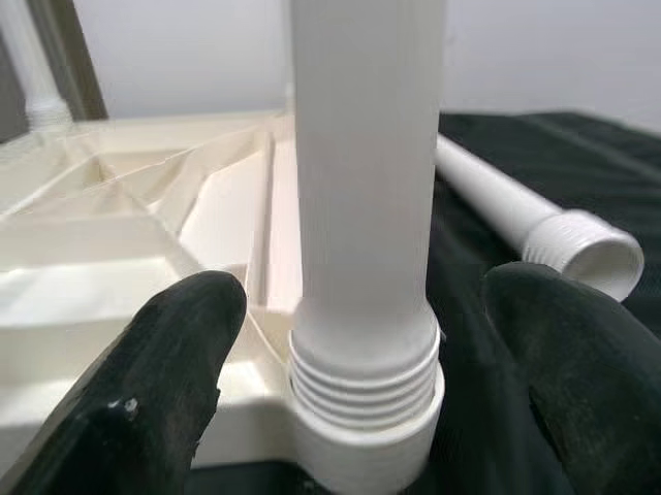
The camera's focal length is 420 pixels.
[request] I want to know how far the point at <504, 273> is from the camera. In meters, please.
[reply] Its depth is about 0.097 m.
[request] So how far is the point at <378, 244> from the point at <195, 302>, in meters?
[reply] About 0.044 m, straight-line.
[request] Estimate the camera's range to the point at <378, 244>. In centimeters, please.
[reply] Estimated at 10.2 cm.
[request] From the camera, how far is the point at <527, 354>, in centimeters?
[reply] The point at <527, 354> sits about 8.4 cm away.
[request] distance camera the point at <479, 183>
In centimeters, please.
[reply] Estimated at 31.4 cm.
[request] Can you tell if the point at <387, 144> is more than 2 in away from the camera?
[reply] Yes.
